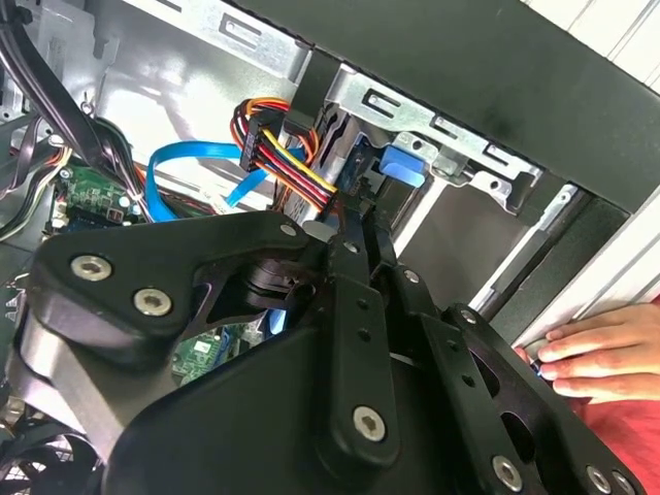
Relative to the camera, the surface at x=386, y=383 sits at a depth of 73 mm.
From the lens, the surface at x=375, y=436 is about 62 mm away.
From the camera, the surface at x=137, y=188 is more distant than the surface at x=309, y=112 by 106 mm.
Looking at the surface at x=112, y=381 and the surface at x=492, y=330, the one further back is the surface at x=492, y=330.
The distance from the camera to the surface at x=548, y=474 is 81 mm.
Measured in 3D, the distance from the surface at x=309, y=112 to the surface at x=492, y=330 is 87 mm.
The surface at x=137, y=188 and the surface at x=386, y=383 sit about 212 mm from each other.
